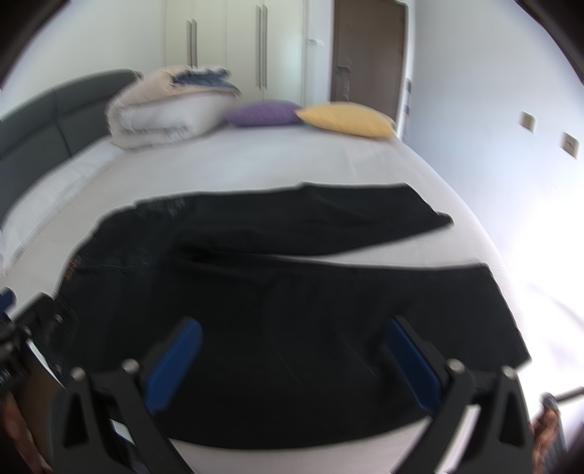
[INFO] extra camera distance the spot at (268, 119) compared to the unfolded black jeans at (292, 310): 27.0 inches
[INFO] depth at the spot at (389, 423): 6.1 inches
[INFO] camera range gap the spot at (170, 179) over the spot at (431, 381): 19.0 inches
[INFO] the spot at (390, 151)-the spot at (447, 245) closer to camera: The spot at (447, 245)
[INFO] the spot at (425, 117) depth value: 74.1 inches
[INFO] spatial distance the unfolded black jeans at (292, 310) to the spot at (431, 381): 7.7 inches
